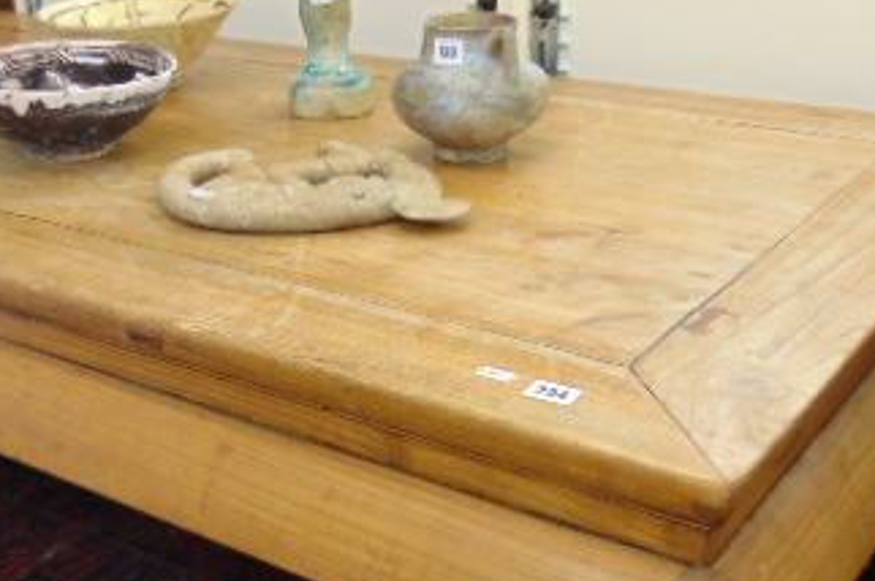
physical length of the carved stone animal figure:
0.30 m
